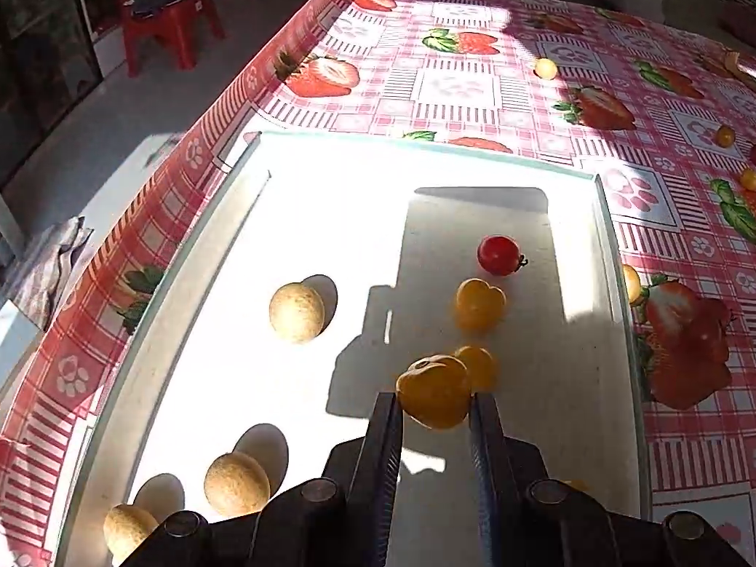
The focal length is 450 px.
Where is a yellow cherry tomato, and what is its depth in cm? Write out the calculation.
Pixel: (433, 389)
Opposite edges: (427, 358), (441, 428)
Span in pixels = sqrt((441 - 427)^2 + (428 - 358)^2) = 71 px
Actual span ≈ 2.0 cm
Distance from the camera = focal length * actual span / span in pixels = 450 * 2.0 / 71 = 12.7 cm
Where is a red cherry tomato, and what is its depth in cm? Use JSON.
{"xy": [498, 254], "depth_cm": 22.0}
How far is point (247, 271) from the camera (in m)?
0.222
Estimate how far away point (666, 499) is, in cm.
16.5
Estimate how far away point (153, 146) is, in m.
1.206
